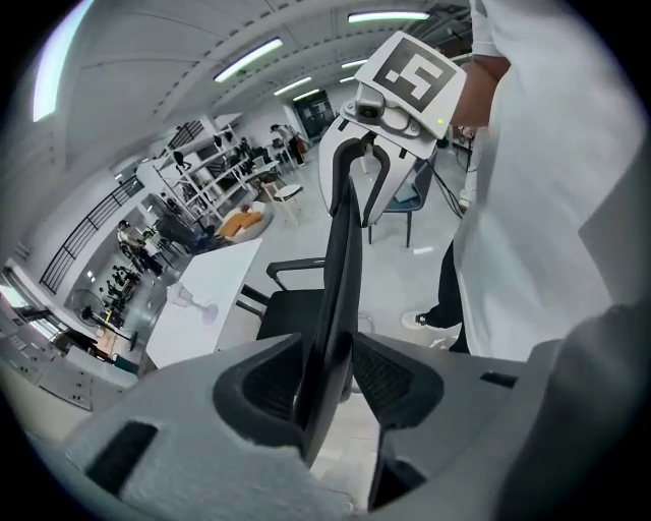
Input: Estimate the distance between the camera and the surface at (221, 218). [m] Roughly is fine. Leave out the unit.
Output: 2.4
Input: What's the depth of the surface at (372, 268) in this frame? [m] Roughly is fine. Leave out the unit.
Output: 1.3
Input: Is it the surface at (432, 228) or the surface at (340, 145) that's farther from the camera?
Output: surface at (432, 228)
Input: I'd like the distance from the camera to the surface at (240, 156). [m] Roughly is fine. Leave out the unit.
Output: 3.0
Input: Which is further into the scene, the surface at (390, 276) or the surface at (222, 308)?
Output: surface at (390, 276)
